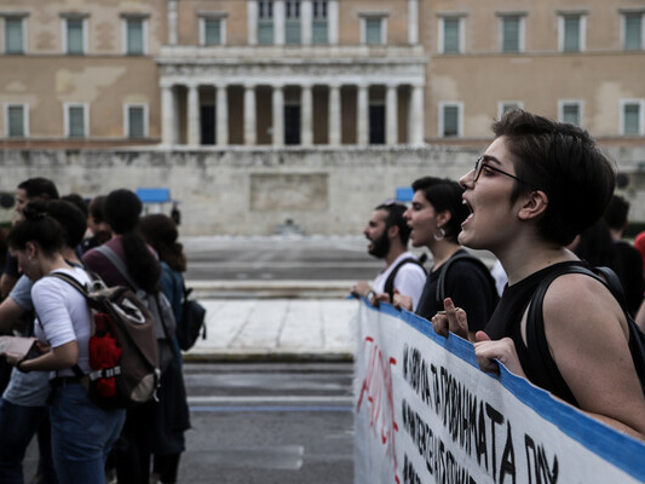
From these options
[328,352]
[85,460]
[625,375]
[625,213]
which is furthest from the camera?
[328,352]

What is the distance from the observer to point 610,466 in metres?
1.50

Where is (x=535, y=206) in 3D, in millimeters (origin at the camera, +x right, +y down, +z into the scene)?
(569, -95, 2181)

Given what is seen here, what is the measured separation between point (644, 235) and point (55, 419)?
540 cm

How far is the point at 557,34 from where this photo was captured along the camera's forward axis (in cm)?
5833

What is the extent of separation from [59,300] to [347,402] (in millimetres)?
4757

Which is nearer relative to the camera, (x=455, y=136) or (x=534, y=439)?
(x=534, y=439)

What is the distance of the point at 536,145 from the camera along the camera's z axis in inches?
85.9

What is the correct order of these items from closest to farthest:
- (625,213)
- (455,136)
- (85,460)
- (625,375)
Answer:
1. (625,375)
2. (85,460)
3. (625,213)
4. (455,136)

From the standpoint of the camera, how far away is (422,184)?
172 inches

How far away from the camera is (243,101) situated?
5921 cm

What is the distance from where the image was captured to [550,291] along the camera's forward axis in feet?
6.67

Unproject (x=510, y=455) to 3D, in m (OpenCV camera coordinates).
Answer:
(0.48, 0.54, 2.07)

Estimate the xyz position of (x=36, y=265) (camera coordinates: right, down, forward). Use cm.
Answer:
(-143, 12, 407)

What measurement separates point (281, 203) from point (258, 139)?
543 inches

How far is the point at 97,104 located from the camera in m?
58.3

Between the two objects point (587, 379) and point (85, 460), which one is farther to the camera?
point (85, 460)

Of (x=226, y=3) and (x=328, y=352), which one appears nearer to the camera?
(x=328, y=352)

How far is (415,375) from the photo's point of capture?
324 centimetres

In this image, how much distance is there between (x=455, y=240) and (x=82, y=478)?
84.4 inches

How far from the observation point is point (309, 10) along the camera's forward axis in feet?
191

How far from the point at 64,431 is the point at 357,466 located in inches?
74.4

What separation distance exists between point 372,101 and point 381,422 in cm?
5653
